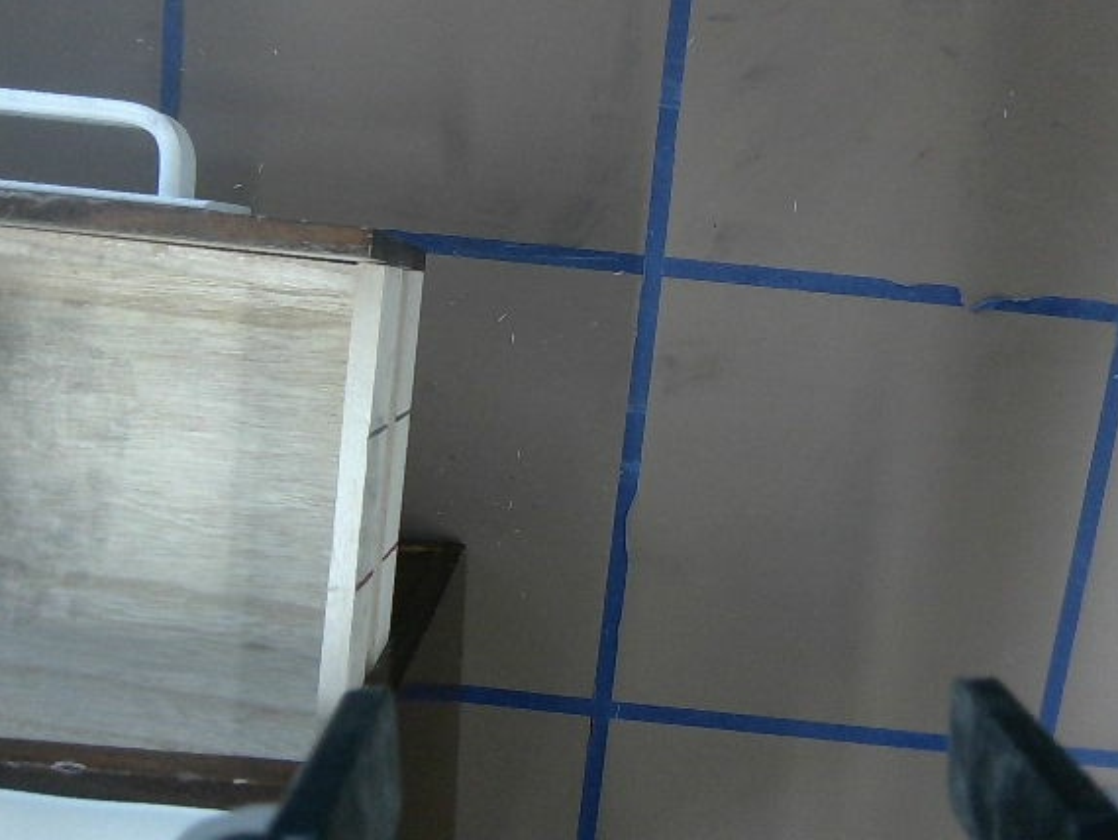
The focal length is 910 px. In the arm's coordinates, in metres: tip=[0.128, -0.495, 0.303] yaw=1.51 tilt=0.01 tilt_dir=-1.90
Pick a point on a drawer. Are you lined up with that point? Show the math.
Drawer: pixel (163, 466)
Spot straight below the gripper: (635, 425)
Error right in the image ≈ -0.181 m
Error up in the image ≈ 0.007 m (measured parallel to the ground, though from here the point appears below the landing spot)
Image right, in the arm's axes = (cos(yaw), sin(yaw)) = (cos(1.51), sin(1.51)) = (0.061, 0.998)
Image up, in the arm's axes = (-sin(yaw), cos(yaw)) = (-0.998, 0.061)
Move = error right × image right + error up × image up = -0.181 × (0.061, 0.998) + 0.007 × (-0.998, 0.061) = (-0.018, -0.180) m
Goal = tip + move = (0.128, -0.495) + (-0.018, -0.180) = (0.110, -0.675) m
Distance to move = √((-0.018)² + (-0.180)²) = 0.181 m
Lined up (within 0.02 m)? 0.181 ≥ 0.02, so no
